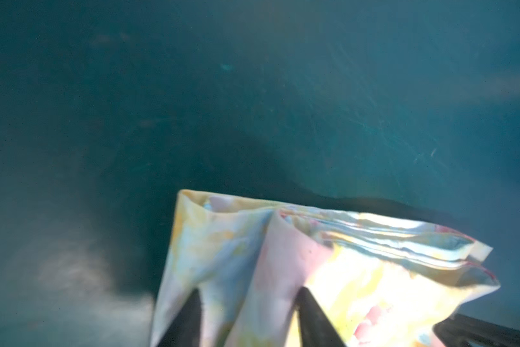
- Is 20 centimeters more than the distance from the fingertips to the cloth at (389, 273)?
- Yes.
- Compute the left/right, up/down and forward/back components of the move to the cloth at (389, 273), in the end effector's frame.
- Right 8.6 centimeters, down 3.0 centimeters, forward 2.8 centimeters.
